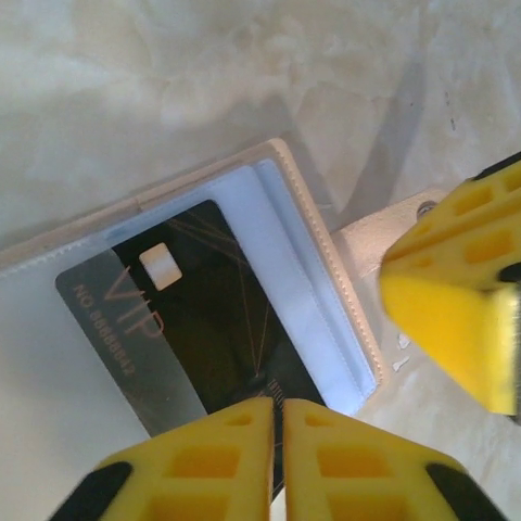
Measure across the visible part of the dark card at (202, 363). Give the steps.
Real size ≈ 5.2 cm
Endpoints: (130, 403), (280, 322)
Size in pixels = √((280 - 130)² + (403 - 322)²) = 170 px
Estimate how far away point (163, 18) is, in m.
0.138
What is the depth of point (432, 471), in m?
0.062
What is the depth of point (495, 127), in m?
0.250
